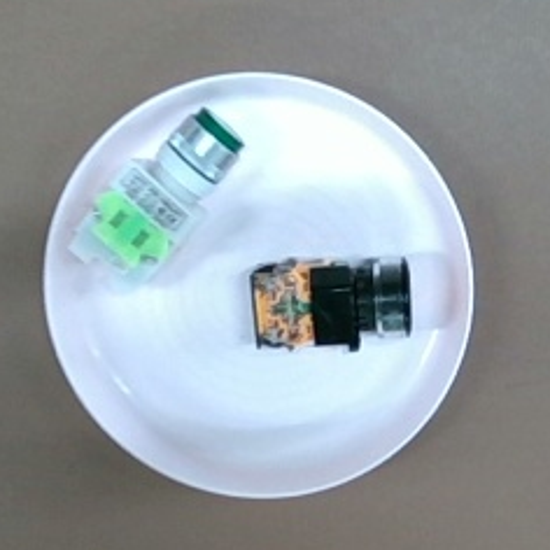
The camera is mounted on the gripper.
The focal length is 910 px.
Determine whether the white plate is narrower than 390 mm.
=> yes
Tell me how far into the scene the white plate sits, measured from the camera.
=> 417 mm
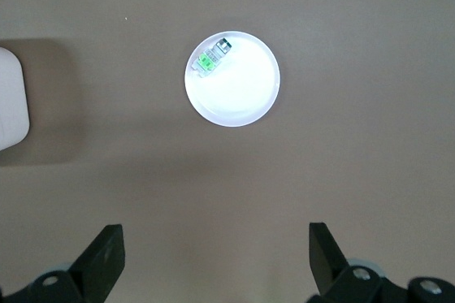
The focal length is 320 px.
Tell me how far into the scene the white plate sits, measured from the camera.
=> 625 mm
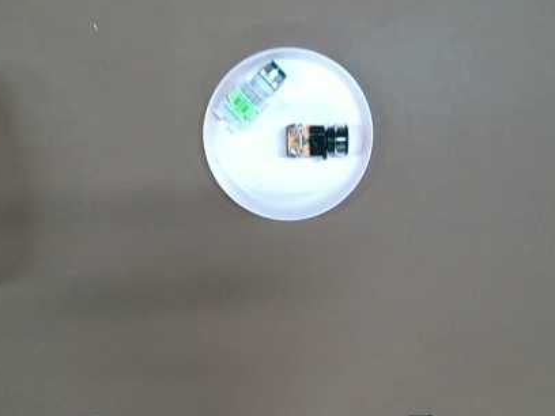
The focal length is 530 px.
Tell me how far into the scene the white plate located at (279, 186) sits, measured from the camera.
=> 596 mm
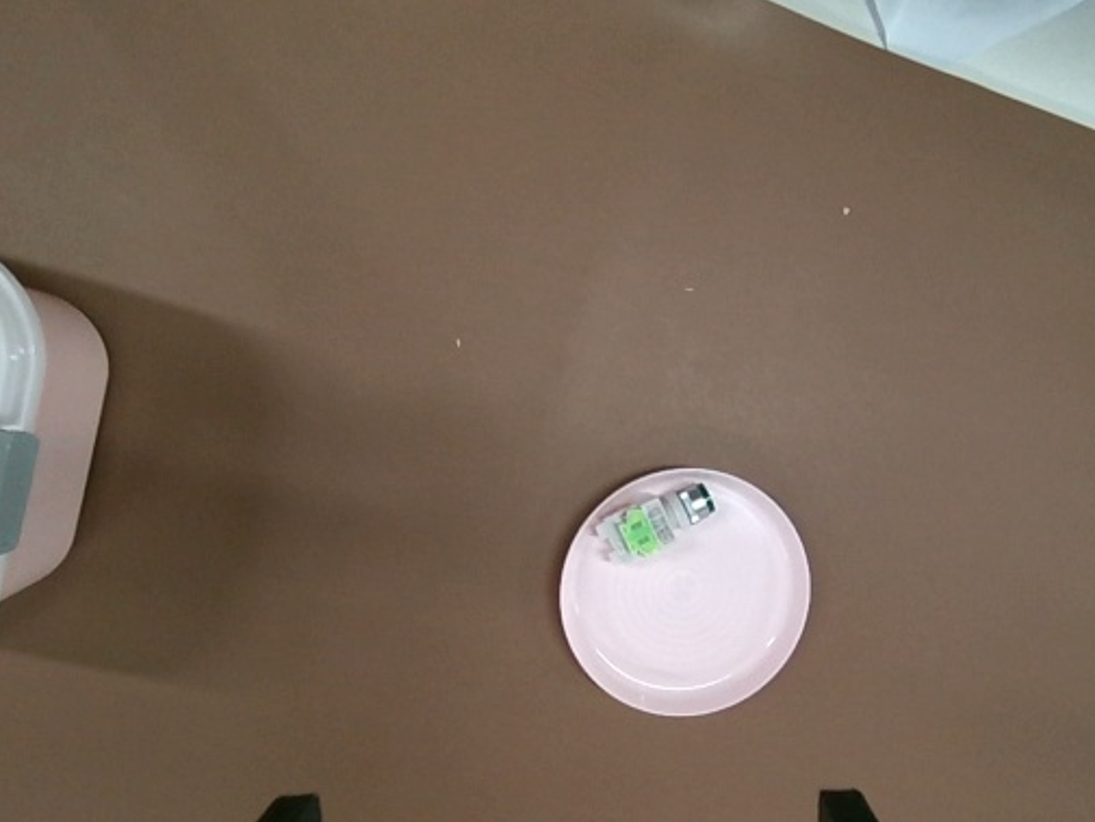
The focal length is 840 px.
Tell me how far into the scene the white plate sits, measured from the camera.
=> 627 mm
